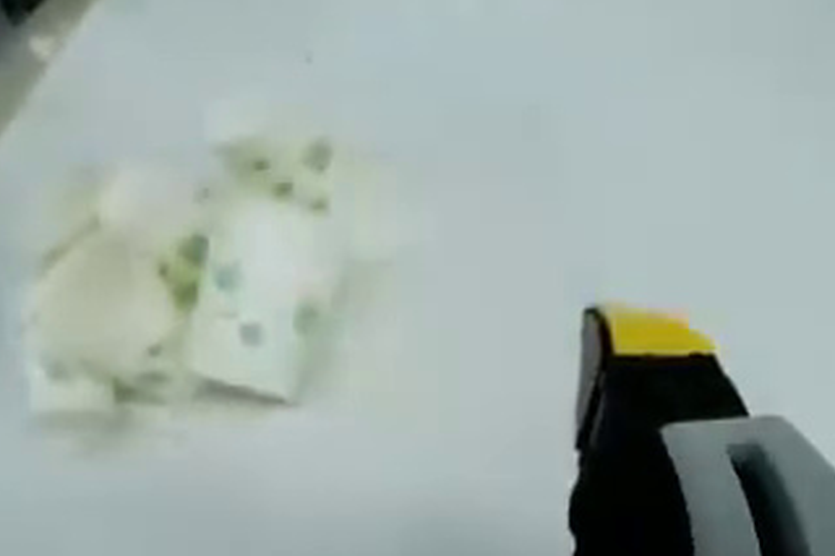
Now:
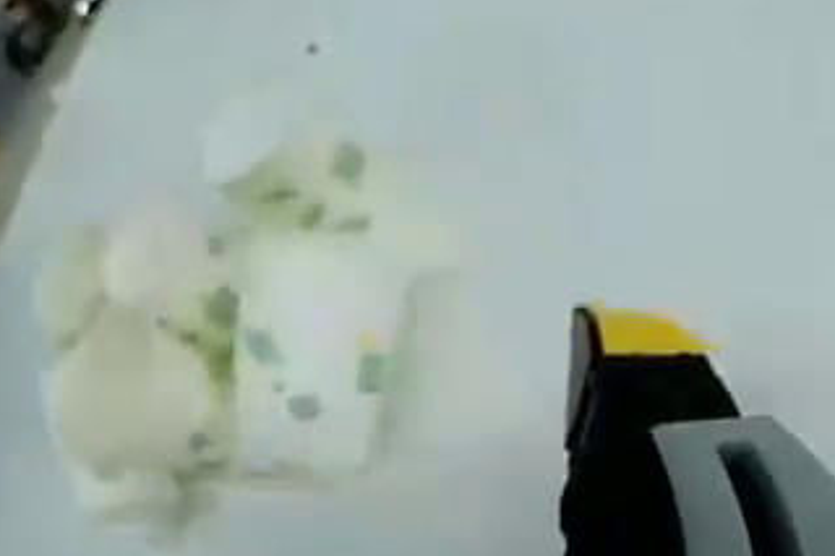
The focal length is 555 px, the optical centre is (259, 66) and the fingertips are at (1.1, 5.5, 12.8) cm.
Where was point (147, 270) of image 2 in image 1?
[134, 208]
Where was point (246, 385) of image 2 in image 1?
[204, 312]
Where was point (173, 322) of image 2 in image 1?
[151, 255]
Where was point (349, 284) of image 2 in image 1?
[303, 247]
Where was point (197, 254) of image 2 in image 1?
[182, 200]
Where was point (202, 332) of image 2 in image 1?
[173, 267]
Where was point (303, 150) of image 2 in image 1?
[281, 137]
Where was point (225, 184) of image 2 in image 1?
[221, 146]
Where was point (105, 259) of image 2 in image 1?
[100, 193]
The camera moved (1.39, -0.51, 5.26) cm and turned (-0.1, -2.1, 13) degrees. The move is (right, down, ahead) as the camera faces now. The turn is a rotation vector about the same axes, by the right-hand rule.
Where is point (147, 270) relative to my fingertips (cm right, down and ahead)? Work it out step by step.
Same point in image 1: (134, 208)
Lens distortion: too large to triangulate
Depth by eye: about 22.4 cm
Right of the camera: about -4.8 cm
Down from the camera: about 8.7 cm
From the fingertips = (right, down, depth) - fingertips = (-4.8, 8.7, 22.4) - (1.1, 5.5, 12.8) = (-5.9, 3.2, 9.6) cm
Is that point where the fingertips would close? no
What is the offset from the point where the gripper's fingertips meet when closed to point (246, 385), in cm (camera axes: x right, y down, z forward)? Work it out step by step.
Same point in image 1: (204, 312)
Lens distortion: too large to triangulate
Depth by eye: about 17.9 cm
Right of the camera: about -0.5 cm
Down from the camera: about 11.6 cm
From the fingertips = (right, down, depth) - fingertips = (-0.5, 11.6, 17.9) - (1.1, 5.5, 12.8) = (-1.6, 6.1, 5.1) cm
Is that point where the fingertips would close? no
